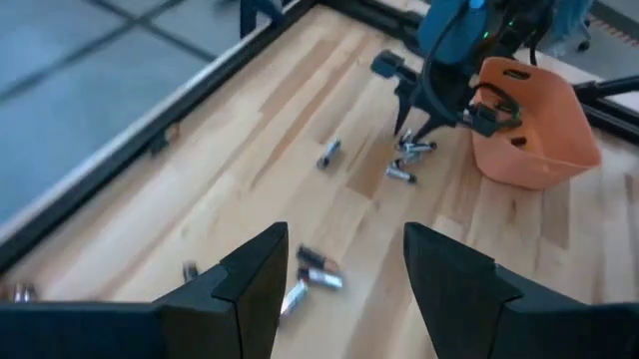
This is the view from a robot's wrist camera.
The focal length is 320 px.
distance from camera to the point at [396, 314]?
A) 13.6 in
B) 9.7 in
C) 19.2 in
A)
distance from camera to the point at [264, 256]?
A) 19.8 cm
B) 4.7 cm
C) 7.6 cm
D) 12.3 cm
C)
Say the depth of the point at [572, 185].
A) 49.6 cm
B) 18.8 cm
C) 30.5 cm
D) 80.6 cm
A)
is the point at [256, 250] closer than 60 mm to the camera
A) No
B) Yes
A)
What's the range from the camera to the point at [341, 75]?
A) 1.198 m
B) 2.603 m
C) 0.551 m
C)
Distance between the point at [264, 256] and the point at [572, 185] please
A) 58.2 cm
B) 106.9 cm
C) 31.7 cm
A)
